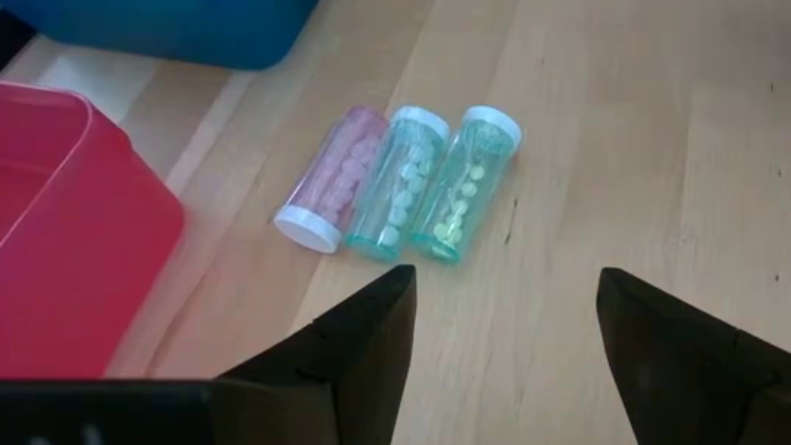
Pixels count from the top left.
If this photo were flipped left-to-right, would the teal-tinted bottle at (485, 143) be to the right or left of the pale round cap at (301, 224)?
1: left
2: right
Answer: 1
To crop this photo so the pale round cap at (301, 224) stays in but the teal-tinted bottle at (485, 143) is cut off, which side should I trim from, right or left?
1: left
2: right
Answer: 2
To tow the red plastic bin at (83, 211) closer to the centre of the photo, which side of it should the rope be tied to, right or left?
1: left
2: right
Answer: 2
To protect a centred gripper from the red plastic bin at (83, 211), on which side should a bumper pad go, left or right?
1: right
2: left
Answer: 2
